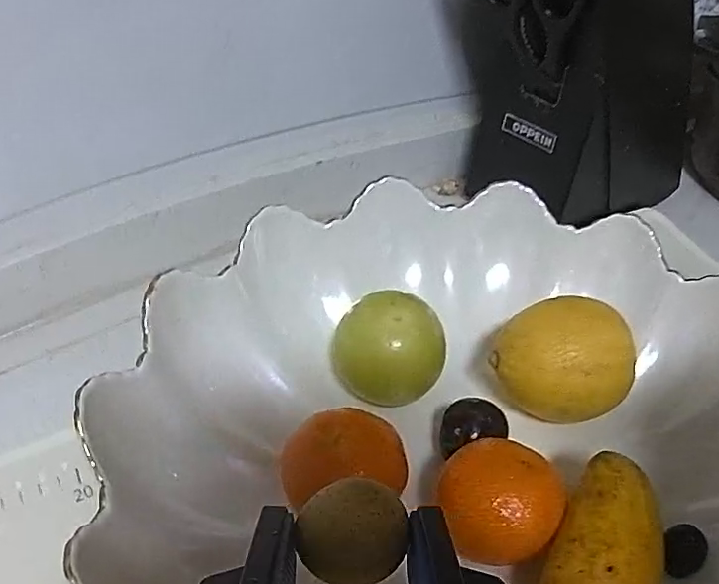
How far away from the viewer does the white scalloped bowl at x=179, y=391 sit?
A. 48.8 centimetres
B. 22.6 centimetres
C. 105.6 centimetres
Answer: B. 22.6 centimetres
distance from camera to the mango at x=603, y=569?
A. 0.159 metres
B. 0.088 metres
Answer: A. 0.159 metres
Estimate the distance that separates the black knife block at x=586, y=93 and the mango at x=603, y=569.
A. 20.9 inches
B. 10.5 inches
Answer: B. 10.5 inches
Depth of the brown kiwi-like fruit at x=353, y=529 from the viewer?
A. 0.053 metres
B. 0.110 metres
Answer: B. 0.110 metres
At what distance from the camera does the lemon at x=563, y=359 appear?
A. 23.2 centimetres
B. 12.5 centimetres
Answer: A. 23.2 centimetres
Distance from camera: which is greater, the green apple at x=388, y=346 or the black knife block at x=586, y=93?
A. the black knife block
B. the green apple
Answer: A. the black knife block
